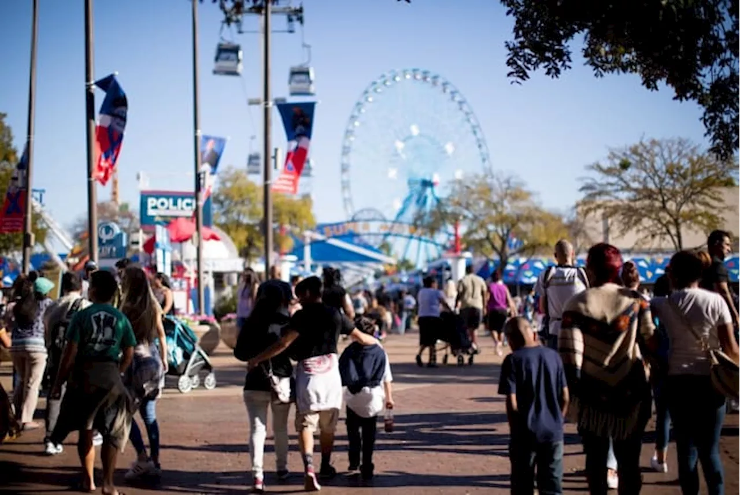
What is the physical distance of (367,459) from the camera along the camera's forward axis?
862cm

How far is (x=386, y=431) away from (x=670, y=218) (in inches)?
1400

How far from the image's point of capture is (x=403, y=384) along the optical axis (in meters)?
16.8

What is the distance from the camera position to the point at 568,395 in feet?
20.3

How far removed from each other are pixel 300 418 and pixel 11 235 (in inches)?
1564

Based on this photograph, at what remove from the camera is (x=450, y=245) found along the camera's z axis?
62531 millimetres

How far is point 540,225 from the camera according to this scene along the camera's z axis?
194ft

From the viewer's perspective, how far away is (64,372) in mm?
7777

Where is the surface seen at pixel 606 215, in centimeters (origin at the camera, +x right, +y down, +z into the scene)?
(972, -133, 4362)

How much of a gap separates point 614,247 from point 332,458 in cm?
422

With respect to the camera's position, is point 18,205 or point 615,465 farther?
point 18,205

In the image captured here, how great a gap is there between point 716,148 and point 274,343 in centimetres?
386

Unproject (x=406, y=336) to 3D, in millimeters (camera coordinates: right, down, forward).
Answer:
(1248, 3076, 36719)

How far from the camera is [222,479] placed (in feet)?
28.7

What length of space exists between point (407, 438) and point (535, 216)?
161 ft

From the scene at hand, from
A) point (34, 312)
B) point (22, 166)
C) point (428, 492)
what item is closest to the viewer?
point (428, 492)

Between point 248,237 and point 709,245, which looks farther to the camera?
point 248,237

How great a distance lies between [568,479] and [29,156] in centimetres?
2158

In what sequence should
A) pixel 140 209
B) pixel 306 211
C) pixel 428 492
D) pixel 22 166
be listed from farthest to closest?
pixel 306 211, pixel 140 209, pixel 22 166, pixel 428 492

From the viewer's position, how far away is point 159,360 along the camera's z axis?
29.7 ft

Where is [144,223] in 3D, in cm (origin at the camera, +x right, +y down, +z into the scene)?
(-803, -84, 3781)

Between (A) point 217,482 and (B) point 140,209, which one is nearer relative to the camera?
(A) point 217,482

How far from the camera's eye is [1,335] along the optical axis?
11055 millimetres
